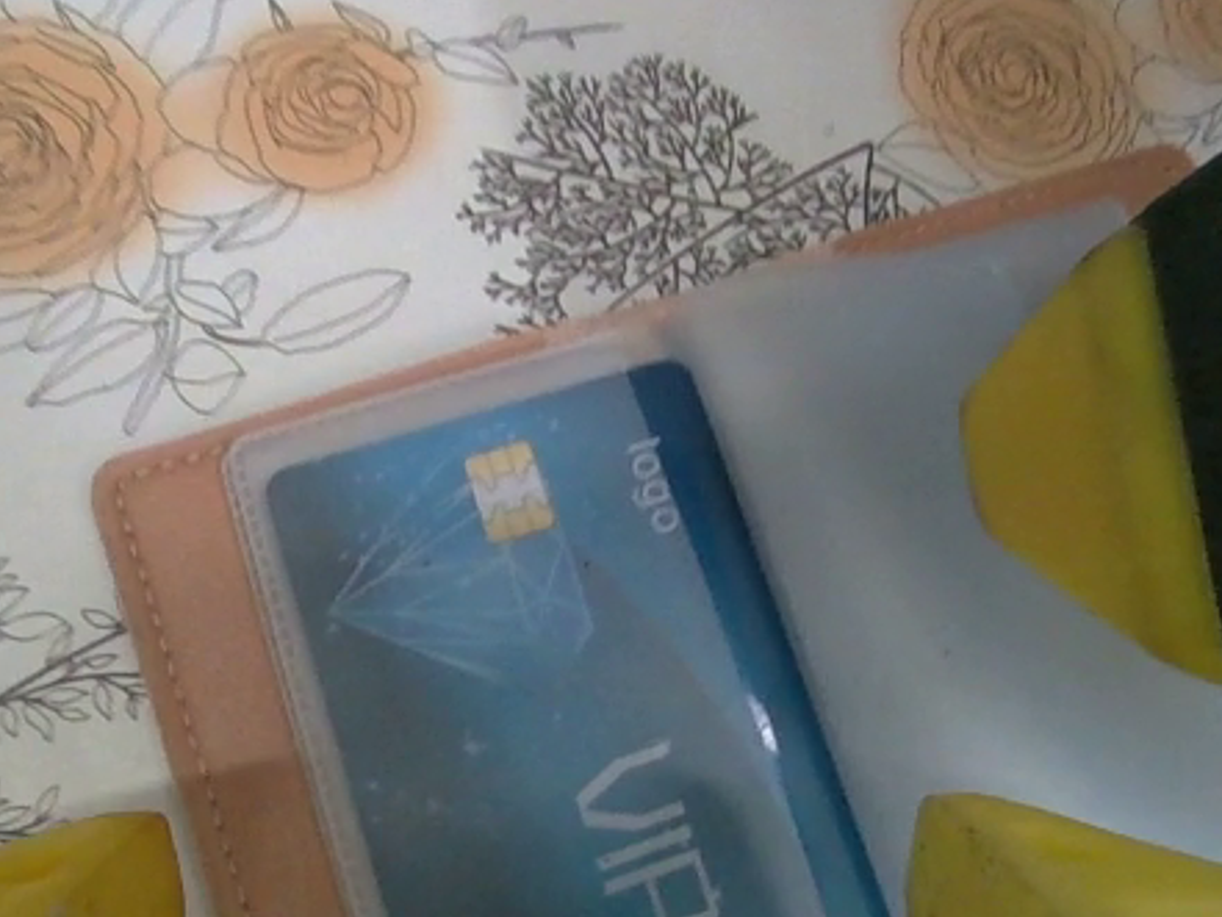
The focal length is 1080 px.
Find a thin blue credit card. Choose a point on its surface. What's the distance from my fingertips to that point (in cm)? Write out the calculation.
Where the fingertips would meet: pixel (545, 859), depth: about 9.4 cm
Thin blue credit card: pixel (630, 890), depth: about 12.8 cm
Forward = object depth - fingertip depth = 12.8 - 9.4 = 3.4 cm
Right of the fingertips: about 1.1 cm
Down from the fingertips: about 1.6 cm
Total distance = sqrt(forward^2 + right^2 + down^2) = sqrt(3.4^2 + 1.1^2 + 1.6^2) = 3.9 cm
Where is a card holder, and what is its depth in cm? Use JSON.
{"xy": [949, 671], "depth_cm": 13.6}
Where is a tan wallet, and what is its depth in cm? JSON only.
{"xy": [173, 538], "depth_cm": 13.3}
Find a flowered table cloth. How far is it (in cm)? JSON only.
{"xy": [67, 131], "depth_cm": 14.5}
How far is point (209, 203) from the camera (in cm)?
14.5
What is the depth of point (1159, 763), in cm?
13.7
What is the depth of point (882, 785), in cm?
13.3
